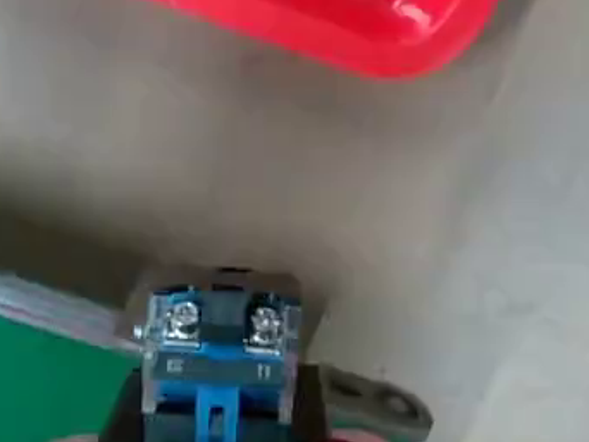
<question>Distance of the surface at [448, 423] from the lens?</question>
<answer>Approximately 317 millimetres.</answer>
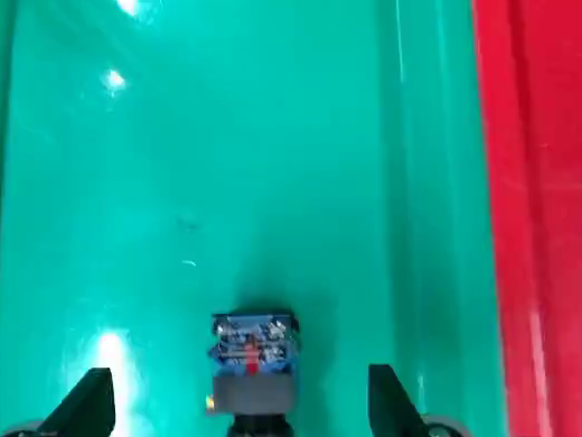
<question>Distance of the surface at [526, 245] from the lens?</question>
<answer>Approximately 169 millimetres.</answer>
